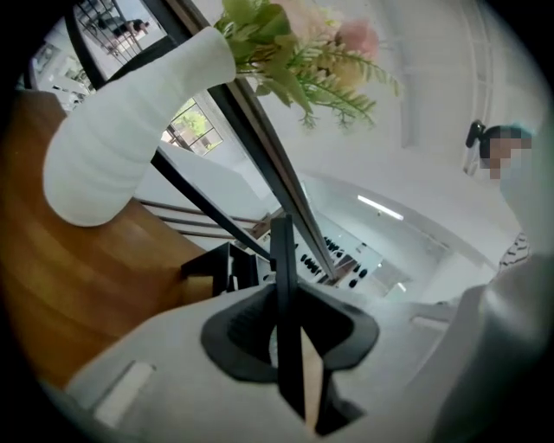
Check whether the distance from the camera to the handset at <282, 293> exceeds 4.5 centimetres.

Yes

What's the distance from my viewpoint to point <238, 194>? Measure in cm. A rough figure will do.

189 centimetres

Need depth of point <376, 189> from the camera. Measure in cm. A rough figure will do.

171 centimetres

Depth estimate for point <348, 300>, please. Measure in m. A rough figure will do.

0.07 metres

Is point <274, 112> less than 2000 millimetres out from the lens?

No

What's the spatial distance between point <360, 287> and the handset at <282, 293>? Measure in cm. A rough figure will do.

443 centimetres

